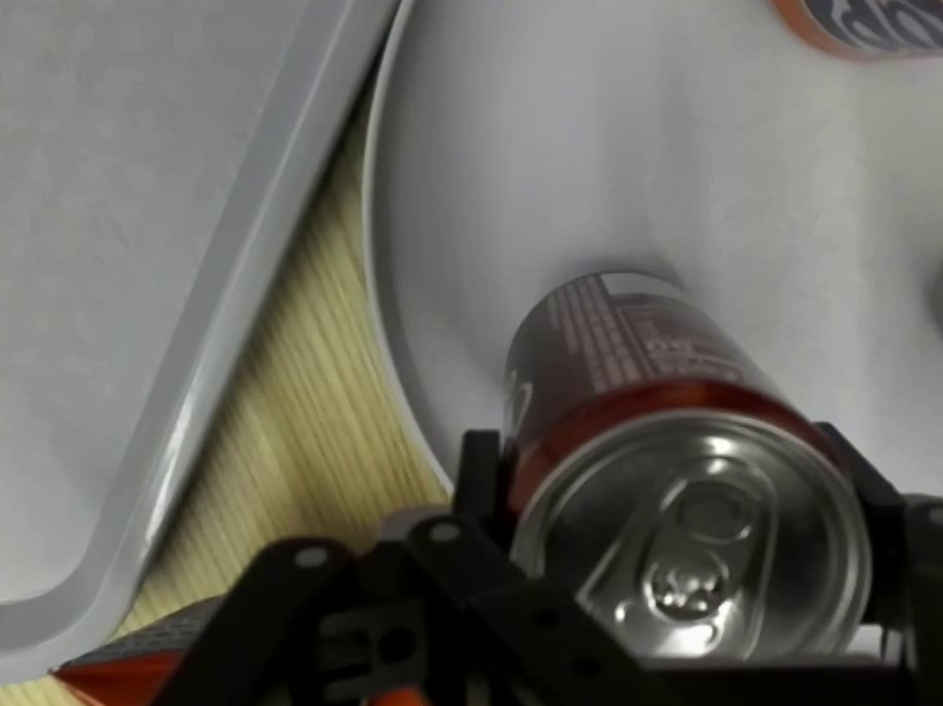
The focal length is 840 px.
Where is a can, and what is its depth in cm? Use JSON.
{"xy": [682, 499], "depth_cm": 13.7}
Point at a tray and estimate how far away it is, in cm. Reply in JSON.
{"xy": [616, 130], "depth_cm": 21.0}
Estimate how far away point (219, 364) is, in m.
0.22
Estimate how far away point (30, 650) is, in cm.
25.5
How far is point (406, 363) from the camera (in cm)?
22.2
